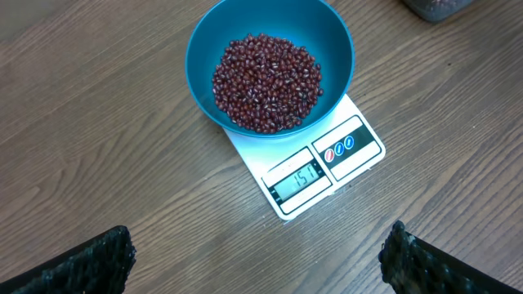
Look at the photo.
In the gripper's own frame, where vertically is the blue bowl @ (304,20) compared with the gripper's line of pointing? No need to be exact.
Nudge it 70mm up.
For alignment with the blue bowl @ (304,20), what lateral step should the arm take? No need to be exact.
Roughly 48mm to the right for the blue bowl @ (304,20).
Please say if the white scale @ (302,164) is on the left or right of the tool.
I'm going with right.
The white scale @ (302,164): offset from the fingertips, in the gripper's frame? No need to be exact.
The fingertips will meet the white scale @ (302,164) after a gripper-frame move of 48mm to the right, 86mm down and 207mm forward.
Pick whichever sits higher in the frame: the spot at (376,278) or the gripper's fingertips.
The gripper's fingertips are higher in the frame.
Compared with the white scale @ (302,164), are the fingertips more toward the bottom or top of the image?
The fingertips are nearer the bottom of the image than the white scale @ (302,164).
